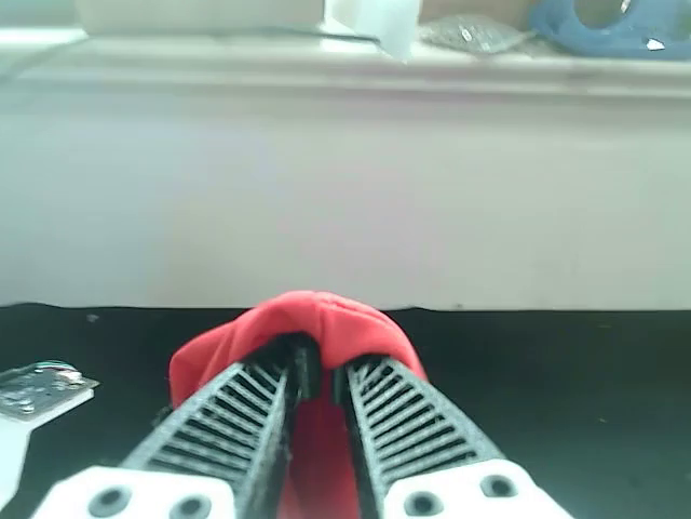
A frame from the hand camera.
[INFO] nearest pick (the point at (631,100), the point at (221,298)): The point at (631,100).
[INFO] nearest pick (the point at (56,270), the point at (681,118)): The point at (681,118).
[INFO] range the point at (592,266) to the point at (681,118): 6.3in.
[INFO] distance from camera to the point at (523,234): 19.4in.
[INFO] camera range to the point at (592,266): 20.1in.
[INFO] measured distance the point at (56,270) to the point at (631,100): 22.6in.
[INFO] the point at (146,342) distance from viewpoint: 20.2in.
